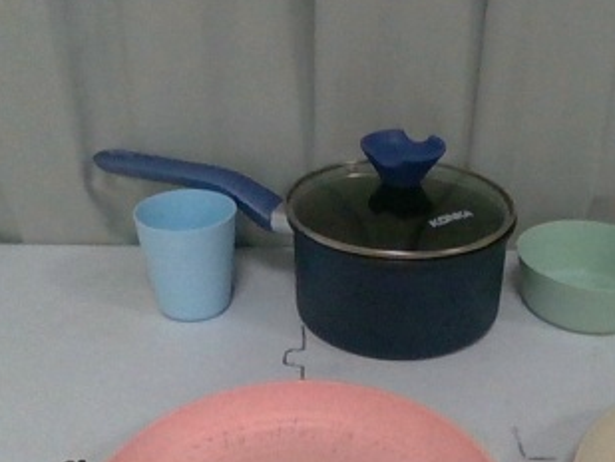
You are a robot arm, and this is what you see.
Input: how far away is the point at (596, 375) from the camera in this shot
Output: 55.3 centimeters
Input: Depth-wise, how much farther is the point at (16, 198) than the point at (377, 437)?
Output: 22.8 centimeters
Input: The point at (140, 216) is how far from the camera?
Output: 62.5 centimeters
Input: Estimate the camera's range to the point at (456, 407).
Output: 52.4 centimeters
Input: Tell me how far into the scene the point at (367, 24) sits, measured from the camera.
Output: 61.9 centimeters
